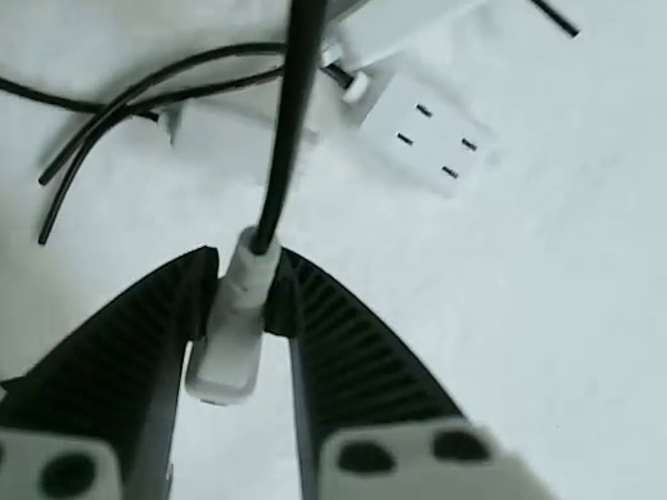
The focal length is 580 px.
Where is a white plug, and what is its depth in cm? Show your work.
Position in the image: (423, 134)
Edge pixels: (403, 170), (450, 103)
Size in pixels = sqrt((450 - 403)**2 + (170 - 103)**2) = 82 px
Actual size ~ 3.0 cm
Depth = focal length * actual size / size in pixels = 580 * 3.0 / 82 = 21.2 cm
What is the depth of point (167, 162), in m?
0.218
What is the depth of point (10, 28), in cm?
19.8
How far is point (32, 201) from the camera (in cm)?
21.3
